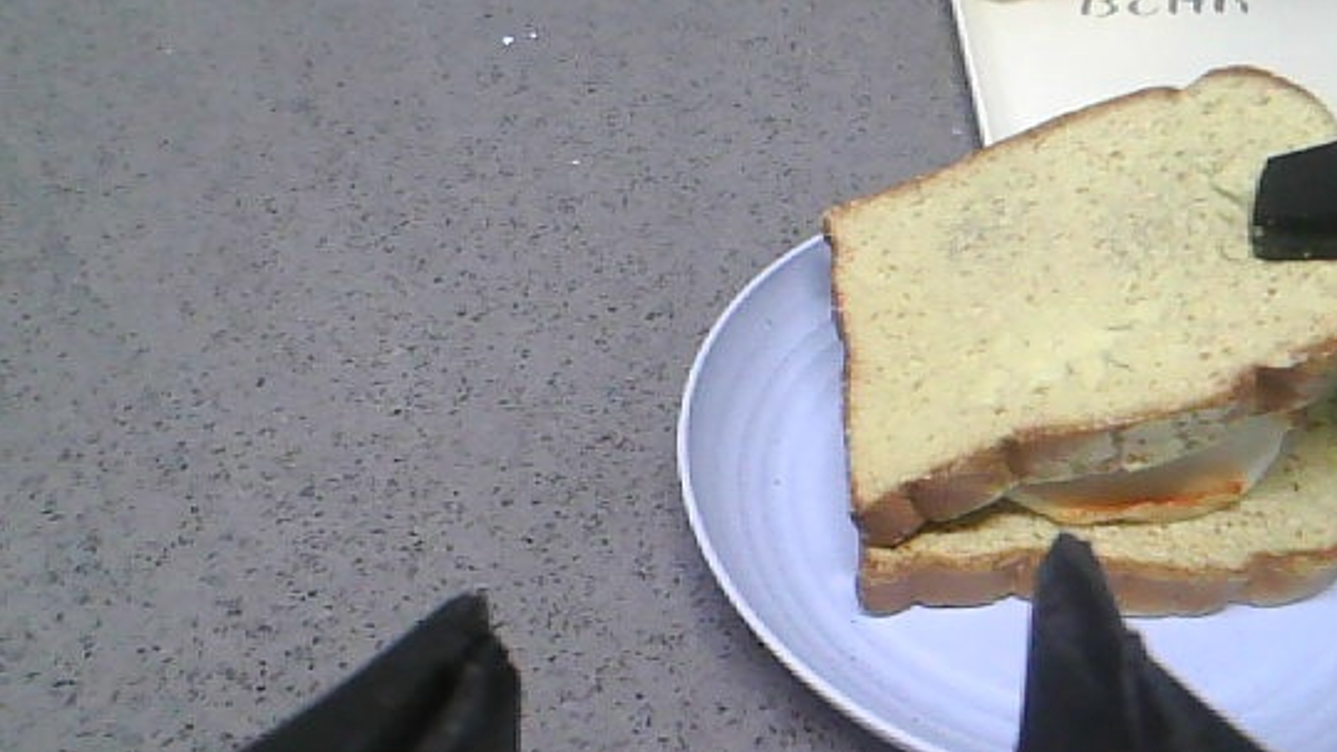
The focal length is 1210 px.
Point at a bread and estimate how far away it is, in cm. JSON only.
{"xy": [1057, 308], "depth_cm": 32.1}
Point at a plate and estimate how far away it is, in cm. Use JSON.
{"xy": [1333, 681], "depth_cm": 31.4}
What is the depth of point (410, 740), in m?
0.092
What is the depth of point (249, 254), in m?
0.449
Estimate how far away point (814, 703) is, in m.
0.320
